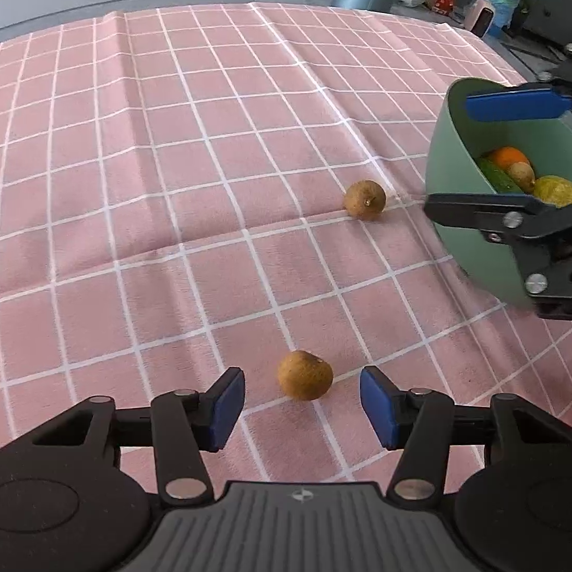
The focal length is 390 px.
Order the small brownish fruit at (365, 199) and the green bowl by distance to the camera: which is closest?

the small brownish fruit

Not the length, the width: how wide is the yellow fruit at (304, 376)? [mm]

26mm

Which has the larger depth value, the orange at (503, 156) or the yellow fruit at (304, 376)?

the orange

